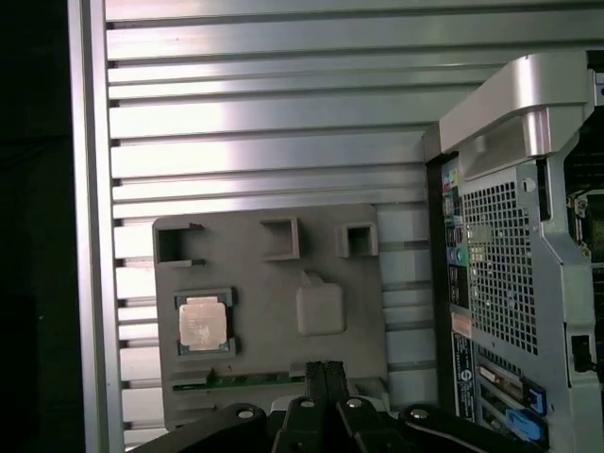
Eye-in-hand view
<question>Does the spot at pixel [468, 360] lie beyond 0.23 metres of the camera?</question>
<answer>yes</answer>
